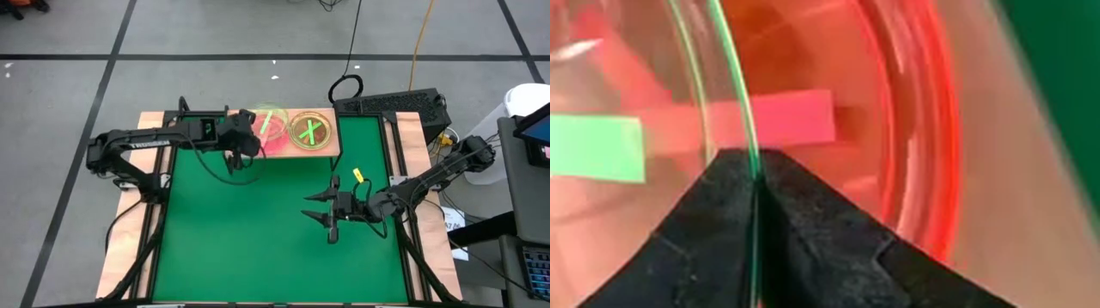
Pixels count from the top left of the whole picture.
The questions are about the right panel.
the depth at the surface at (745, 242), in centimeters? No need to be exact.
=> Approx. 8 cm
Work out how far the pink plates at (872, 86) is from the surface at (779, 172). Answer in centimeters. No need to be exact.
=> Approx. 6 cm
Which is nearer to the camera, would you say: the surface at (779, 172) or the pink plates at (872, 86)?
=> The surface at (779, 172)
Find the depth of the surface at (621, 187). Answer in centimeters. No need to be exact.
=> Approx. 15 cm
